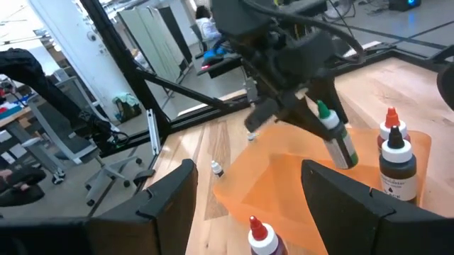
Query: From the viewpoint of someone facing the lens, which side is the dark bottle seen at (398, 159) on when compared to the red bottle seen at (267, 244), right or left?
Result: left
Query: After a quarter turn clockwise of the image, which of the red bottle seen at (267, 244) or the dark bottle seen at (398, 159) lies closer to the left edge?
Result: the red bottle
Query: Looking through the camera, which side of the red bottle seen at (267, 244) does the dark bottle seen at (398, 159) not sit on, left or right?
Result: left
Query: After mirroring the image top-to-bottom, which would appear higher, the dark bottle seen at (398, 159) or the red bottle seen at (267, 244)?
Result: the red bottle
